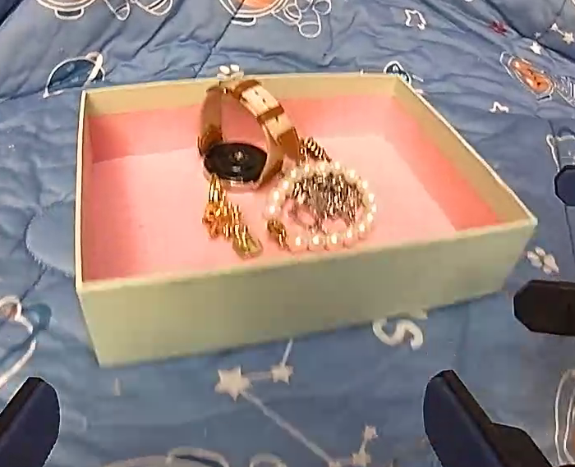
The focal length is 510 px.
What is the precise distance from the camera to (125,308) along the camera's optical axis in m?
0.168

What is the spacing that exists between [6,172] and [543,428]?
313 mm

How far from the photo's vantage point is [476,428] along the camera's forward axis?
0.088 m

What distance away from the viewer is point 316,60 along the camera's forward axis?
0.403 meters

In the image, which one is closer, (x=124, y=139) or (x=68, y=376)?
(x=68, y=376)

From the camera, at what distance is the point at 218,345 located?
0.199 meters

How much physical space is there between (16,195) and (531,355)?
11.20 inches

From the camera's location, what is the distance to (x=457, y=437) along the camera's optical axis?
3.66 inches

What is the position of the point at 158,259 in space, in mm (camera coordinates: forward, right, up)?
(237, -62, -13)

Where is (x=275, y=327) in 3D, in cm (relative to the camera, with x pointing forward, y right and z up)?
(20.2, -0.5, -3.8)

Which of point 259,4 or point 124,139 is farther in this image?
point 259,4

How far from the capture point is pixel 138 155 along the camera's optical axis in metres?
0.295

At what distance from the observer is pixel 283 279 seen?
0.182 metres

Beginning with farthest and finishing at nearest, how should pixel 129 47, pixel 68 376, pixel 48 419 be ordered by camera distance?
pixel 129 47 → pixel 68 376 → pixel 48 419

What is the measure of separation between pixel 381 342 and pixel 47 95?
0.930 feet

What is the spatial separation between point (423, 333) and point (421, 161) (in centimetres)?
12.3

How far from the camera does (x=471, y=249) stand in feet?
0.686

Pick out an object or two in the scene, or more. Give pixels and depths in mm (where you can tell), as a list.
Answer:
- watch (239, 165): 284 mm
- pale green box (301, 299): 194 mm
- pearl bracelet (321, 216)
- gold chain (228, 225)
